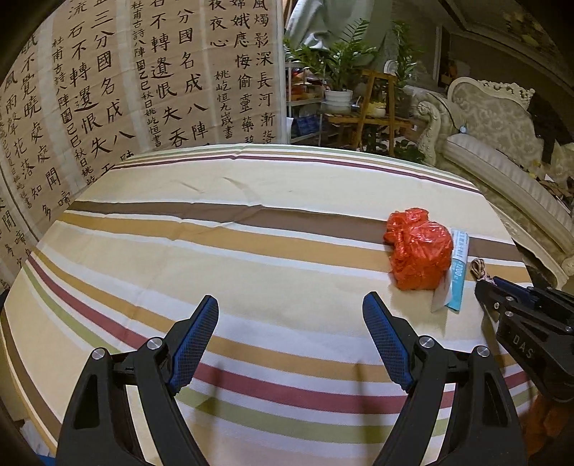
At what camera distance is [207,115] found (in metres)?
0.72

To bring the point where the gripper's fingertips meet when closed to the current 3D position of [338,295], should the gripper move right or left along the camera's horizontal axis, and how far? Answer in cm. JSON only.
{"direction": "right", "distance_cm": 3.5}

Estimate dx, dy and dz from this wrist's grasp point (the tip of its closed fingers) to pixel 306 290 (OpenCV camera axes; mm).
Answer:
(12, 2, 27)

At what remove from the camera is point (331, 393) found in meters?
0.11

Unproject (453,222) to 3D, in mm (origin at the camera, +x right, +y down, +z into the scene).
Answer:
(197, -23, 210)

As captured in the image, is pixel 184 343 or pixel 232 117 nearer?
pixel 184 343

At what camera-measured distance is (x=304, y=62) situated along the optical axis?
0.76m

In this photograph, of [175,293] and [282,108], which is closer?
[175,293]

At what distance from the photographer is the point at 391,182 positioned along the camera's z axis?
264 mm

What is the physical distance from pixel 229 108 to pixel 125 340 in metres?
0.90

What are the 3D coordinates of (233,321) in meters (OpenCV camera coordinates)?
(-0.039, 0.055, 0.141)

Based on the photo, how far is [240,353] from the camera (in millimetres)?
125

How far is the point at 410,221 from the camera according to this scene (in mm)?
161

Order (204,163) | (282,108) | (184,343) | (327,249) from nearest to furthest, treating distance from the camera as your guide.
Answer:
1. (184,343)
2. (327,249)
3. (204,163)
4. (282,108)

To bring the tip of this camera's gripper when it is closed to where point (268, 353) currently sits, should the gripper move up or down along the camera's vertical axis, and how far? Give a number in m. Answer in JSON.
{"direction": "down", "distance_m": 0.036}

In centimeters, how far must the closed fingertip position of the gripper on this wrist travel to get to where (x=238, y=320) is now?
4.2

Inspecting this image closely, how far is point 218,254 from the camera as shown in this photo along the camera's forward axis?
7.19 inches

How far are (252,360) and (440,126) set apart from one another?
5.473 feet

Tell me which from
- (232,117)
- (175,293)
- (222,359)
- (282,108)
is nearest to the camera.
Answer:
(222,359)

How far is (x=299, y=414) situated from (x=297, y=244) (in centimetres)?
13.4

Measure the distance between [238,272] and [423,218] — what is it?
15.9 cm

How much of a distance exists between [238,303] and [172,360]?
0.09 m

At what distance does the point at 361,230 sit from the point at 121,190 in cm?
37.1

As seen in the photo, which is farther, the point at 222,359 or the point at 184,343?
the point at 222,359

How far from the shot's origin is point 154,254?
183 millimetres

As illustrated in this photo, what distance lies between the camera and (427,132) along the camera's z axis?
119.7 centimetres

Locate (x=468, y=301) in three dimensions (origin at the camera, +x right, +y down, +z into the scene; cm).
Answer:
(15.4, 5.3, 13.9)
